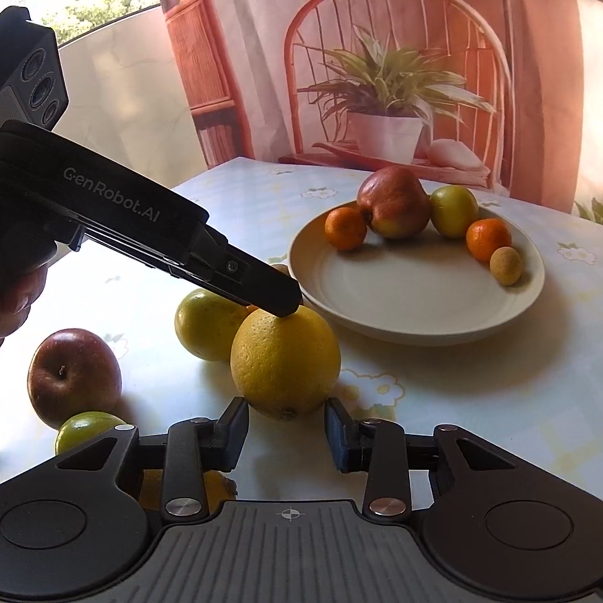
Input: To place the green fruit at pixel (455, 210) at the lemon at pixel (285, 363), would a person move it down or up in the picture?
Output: down
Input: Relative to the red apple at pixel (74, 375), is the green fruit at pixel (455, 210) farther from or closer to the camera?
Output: farther
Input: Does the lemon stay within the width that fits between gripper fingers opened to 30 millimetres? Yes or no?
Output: no
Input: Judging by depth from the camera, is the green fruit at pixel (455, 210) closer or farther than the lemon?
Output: farther
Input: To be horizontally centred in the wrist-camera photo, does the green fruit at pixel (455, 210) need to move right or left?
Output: left
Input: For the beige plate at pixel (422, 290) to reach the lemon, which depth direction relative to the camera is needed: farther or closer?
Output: closer
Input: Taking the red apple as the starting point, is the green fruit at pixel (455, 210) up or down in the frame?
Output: up
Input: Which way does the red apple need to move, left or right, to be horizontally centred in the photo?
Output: right
